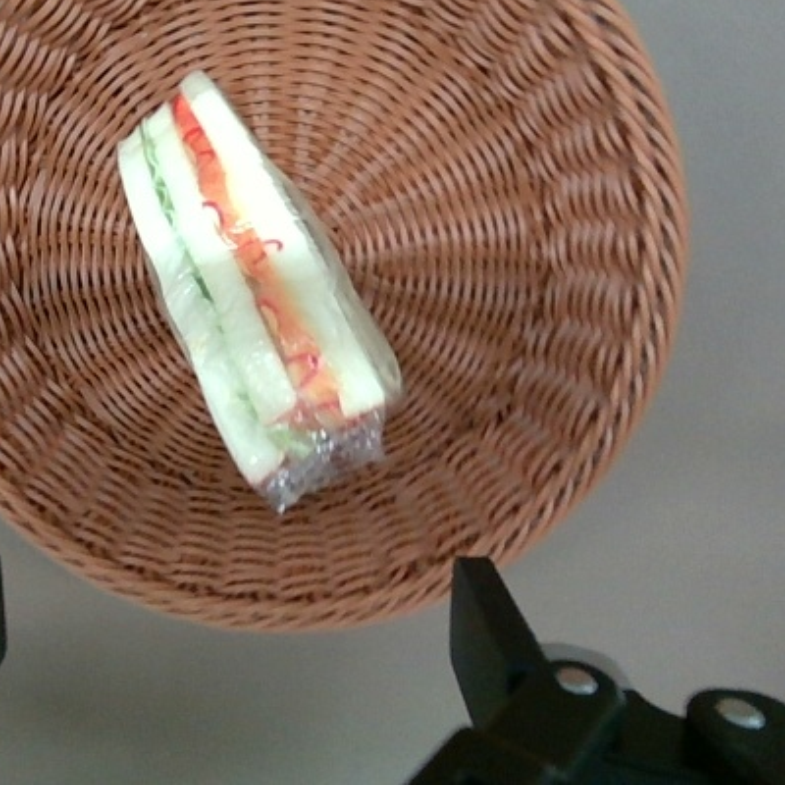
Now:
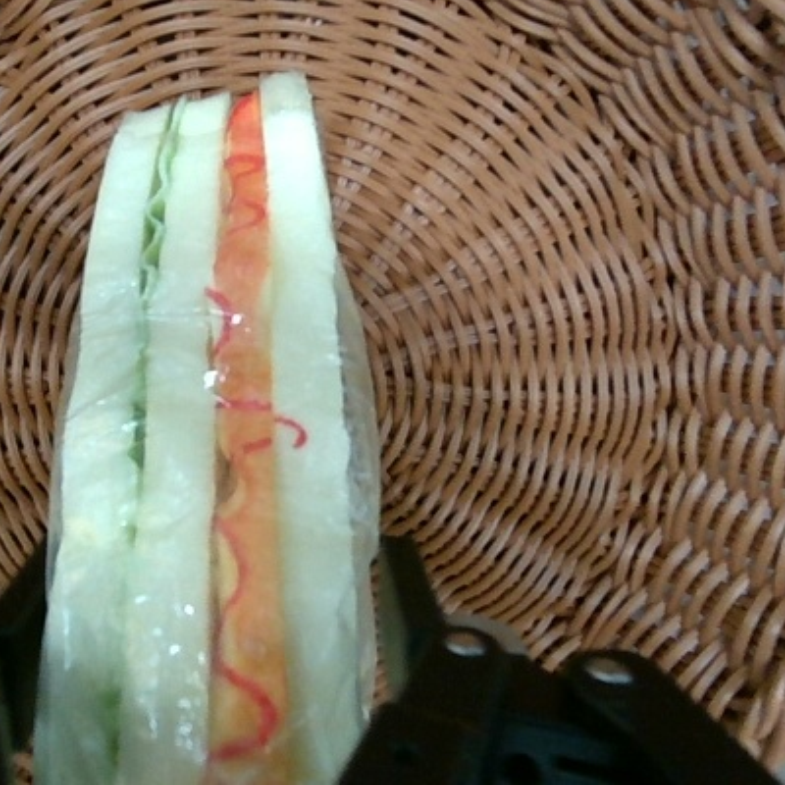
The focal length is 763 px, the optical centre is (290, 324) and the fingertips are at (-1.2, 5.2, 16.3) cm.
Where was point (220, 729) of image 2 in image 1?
[296, 380]
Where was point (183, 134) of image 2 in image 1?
[153, 136]
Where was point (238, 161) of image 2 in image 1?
[189, 135]
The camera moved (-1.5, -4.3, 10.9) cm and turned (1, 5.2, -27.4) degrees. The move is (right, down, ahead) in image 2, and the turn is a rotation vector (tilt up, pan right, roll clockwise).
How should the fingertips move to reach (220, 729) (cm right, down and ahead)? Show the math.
Match in image 1: (296, 380)
Lens distortion: small
Corrected for the turn = (296, 380) rotated by (-1, -5.2, 27.4) degrees = (199, 373)
Disparity in y = 373 − 729 = -356 px
Pixels from centre = 373 − 324 = 49 px
Depth = (focal length × move down − pixels from centre × move ahead) ÷ disparity = (763 × (-4.3) − 49 × 10.9) ÷ (-356) = (-3280.9 − 534.1) ÷ (-356) = -3815 ÷ (-356) = 10.7 cm
Right of the camera = (x − centre x) × depth ÷ focal length = (220 − 290) × 10.7 ÷ 763 = -1.0 cm
Down from the camera = (y − centre y) × depth ÷ focal length = (729 − 324) × 10.7 ÷ 763 = 5.7 cm
Offset = (right, down, depth) − fingertips = (-1.0, 5.7, 10.7) − (-1.2, 5.2, 16.3) = (0.2, 0.5, -5.6) cm
Is that point where the fingertips would close? no
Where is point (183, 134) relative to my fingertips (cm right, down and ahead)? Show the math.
Match in image 1: (153, 136)
Lens distortion: small
Corrected for the turn = (153, 136) rotated by (-1, -5.2, 27.4) degrees = (184, 88)
Disparity in y = 88 − 134 = -46 px
Pixels from centre = 88 − 324 = -236 px
Depth = (focal length × move down − pixels from centre × move ahead) ÷ disparity = (763 × (-4.3) − (-236) × 10.9) ÷ (-46) = (-3280.9 − (-2572.4)) ÷ (-46) = -708.5 ÷ (-46) = 15.4 cm
Right of the camera = (x − centre x) × depth ÷ focal length = (183 − 290) × 15.4 ÷ 763 = -2.2 cm
Down from the camera = (y − centre y) × depth ÷ focal length = (134 − 324) × 15.4 ÷ 763 = -3.8 cm
Offset = (right, down, depth) − fingertips = (-2.2, -3.8, 15.4) − (-1.2, 5.2, 16.3) = (-1.0, -9.0, -0.9) cm
Is that point where the fingertips would close? no
